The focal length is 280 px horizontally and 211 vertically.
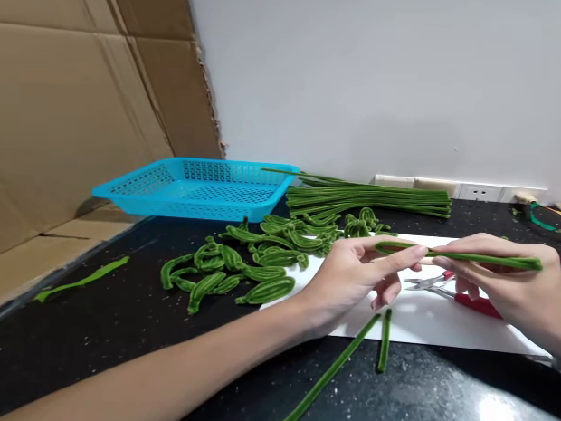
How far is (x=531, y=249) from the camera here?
0.640 feet

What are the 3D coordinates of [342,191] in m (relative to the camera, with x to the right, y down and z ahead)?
(0.117, -0.047, 0.513)

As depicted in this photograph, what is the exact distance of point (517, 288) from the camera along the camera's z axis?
193mm

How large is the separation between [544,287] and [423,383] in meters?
0.150

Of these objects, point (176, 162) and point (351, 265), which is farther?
point (176, 162)

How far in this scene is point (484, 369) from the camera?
0.760ft

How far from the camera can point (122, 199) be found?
1.837 ft

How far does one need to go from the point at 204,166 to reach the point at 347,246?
0.468m

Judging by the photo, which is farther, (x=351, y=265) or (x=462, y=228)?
(x=462, y=228)

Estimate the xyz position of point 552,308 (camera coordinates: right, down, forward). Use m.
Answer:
(0.211, 0.105, 0.180)

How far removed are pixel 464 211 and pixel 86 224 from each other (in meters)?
0.642

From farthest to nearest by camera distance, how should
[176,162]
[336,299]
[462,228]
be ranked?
[176,162], [462,228], [336,299]

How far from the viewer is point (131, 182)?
599 millimetres

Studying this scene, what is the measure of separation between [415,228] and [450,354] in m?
0.246

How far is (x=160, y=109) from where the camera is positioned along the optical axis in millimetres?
595

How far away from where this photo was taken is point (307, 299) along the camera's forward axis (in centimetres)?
24.7

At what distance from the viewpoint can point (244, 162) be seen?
0.634 meters

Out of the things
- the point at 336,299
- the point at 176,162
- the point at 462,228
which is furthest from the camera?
the point at 176,162

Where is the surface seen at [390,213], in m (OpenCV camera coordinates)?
(0.200, 0.009, 0.482)

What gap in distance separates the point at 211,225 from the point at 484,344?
432 mm

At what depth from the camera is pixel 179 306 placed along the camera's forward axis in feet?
1.206

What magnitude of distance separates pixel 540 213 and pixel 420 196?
0.239 m
